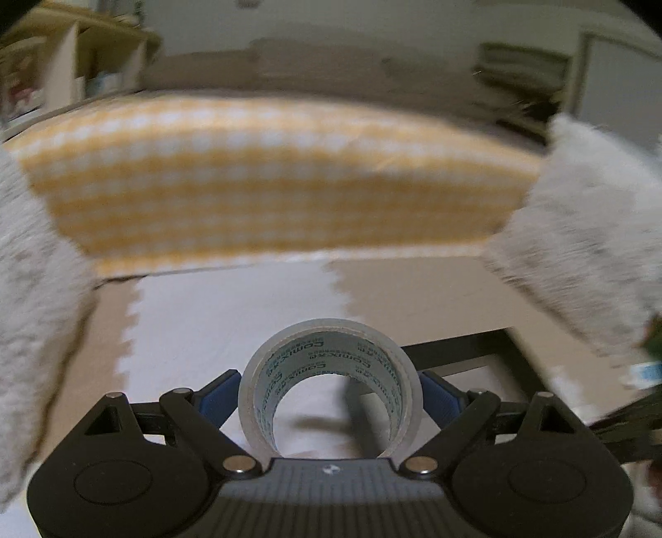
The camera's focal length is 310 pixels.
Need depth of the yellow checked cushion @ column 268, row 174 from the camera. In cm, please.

The camera is 34.6 cm from the yellow checked cushion @ column 268, row 174.

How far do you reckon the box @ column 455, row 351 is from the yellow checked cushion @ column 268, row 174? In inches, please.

Around 11.6 in, point to point.

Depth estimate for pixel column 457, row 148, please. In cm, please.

It's about 39.2 cm away.

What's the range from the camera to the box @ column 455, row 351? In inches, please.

It's about 11.9 in away.

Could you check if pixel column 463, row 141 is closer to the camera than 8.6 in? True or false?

false

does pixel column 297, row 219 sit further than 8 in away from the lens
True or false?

true

